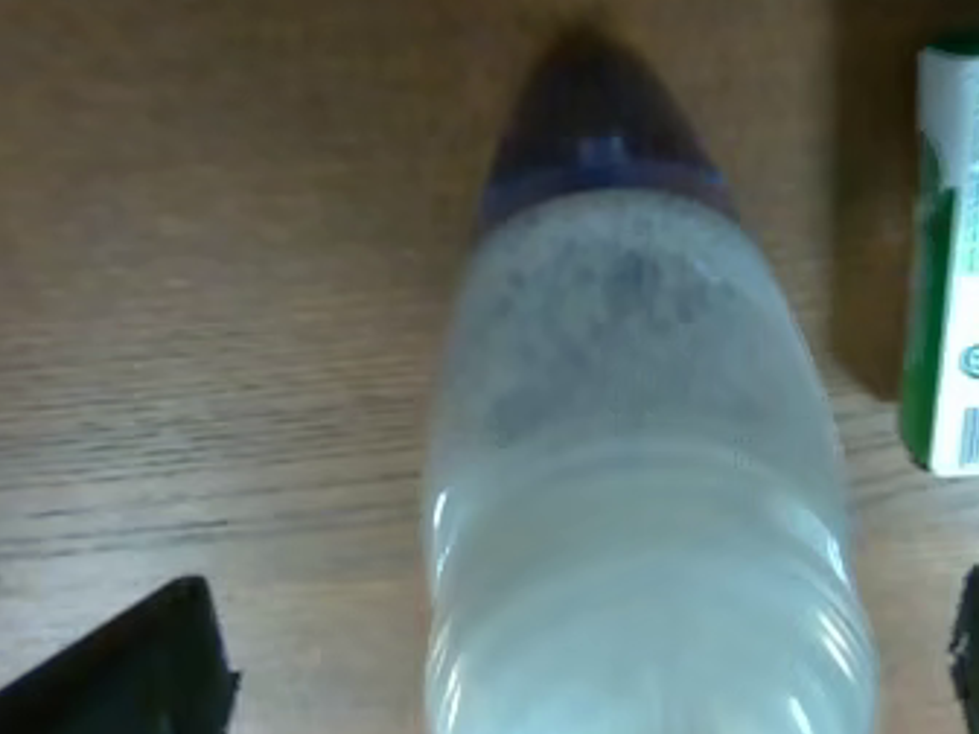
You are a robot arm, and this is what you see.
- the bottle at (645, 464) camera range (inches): 4
